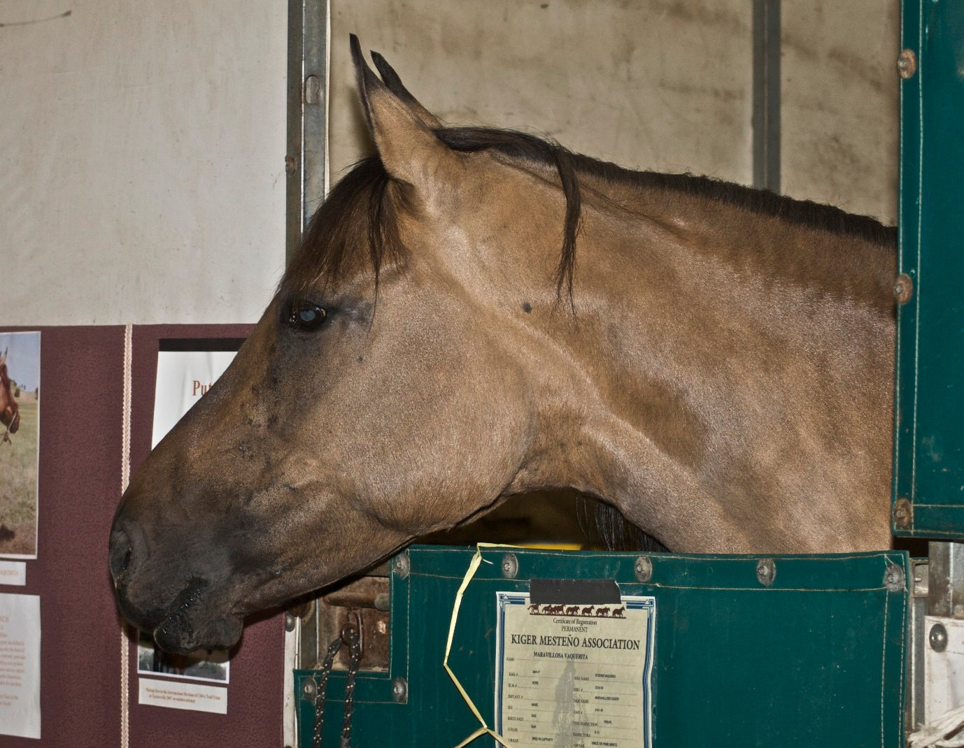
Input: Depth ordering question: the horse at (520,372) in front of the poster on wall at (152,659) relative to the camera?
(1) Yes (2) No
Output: 1
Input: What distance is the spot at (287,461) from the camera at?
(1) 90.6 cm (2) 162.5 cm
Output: 2
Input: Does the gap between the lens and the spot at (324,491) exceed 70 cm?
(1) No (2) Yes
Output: 2
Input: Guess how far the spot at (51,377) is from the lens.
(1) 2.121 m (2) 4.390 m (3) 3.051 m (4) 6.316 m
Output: 1
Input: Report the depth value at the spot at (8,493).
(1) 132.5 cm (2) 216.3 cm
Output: 2
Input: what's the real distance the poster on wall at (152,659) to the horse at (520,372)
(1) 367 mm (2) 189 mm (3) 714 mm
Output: 3
